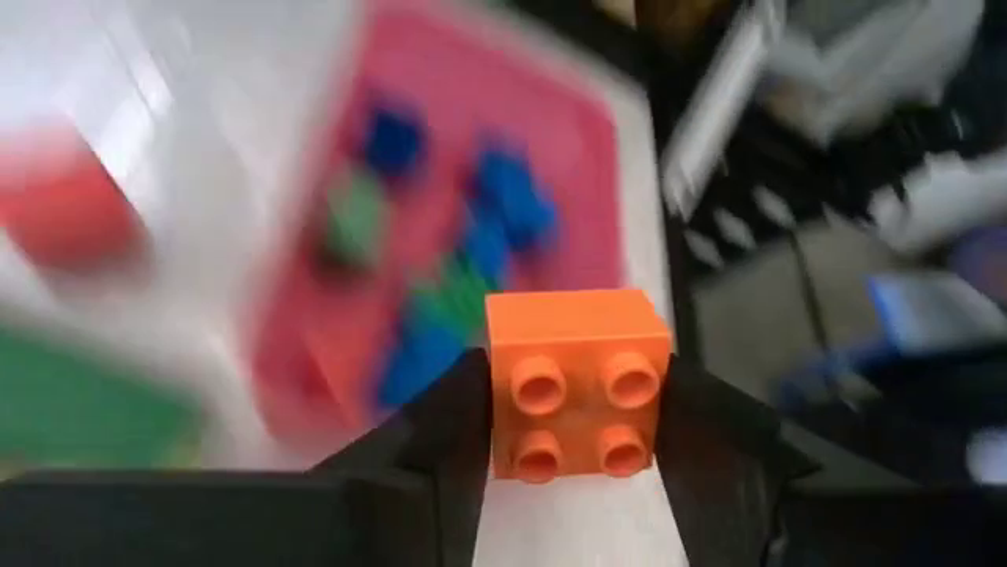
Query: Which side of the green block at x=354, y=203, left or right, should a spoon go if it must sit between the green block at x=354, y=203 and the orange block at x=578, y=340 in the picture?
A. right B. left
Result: A
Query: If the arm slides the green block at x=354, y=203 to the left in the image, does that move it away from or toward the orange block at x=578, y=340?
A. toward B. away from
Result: B
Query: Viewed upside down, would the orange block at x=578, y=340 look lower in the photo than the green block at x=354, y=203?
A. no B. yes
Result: A
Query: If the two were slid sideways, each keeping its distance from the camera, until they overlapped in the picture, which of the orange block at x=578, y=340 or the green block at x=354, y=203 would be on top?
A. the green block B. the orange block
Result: B
